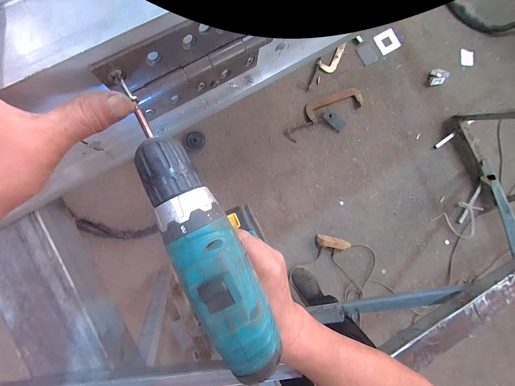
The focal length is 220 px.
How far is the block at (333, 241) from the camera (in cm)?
110.5
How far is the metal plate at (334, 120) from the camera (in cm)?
115.7
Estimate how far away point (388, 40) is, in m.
1.231
